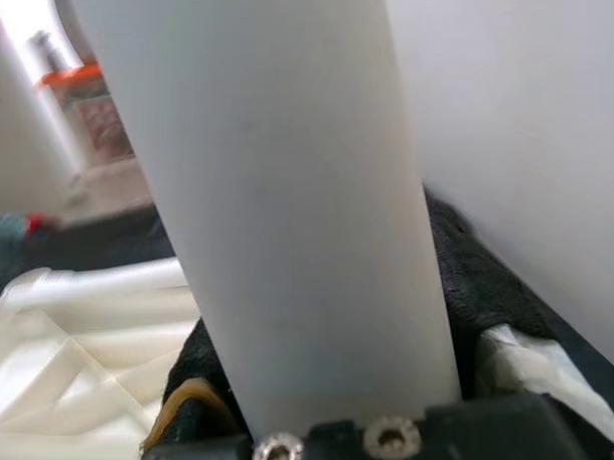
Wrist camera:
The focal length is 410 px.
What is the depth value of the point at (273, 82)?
5.2 cm.

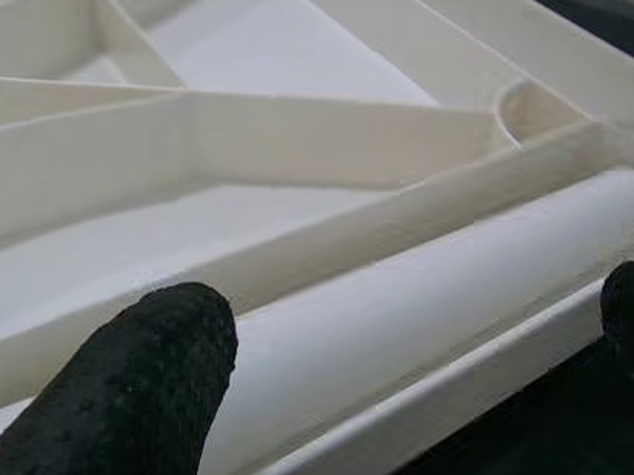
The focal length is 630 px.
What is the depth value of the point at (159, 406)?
7.2 cm.

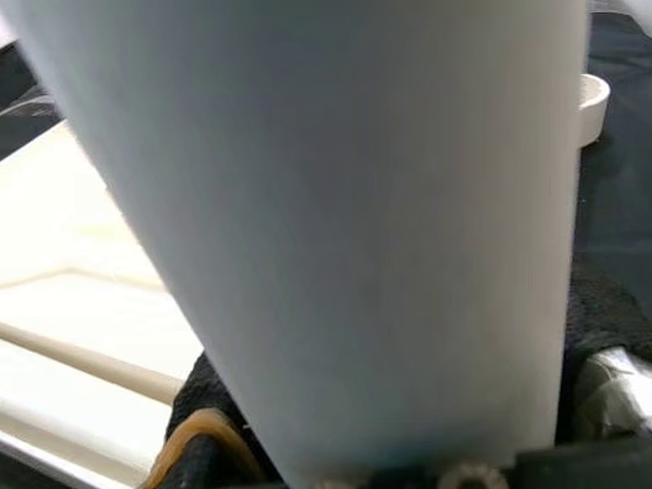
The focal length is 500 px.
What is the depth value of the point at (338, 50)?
3.9 cm.

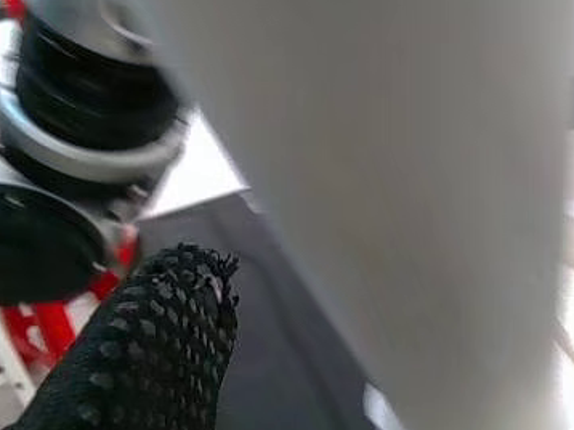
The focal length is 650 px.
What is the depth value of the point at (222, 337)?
9.5 cm.

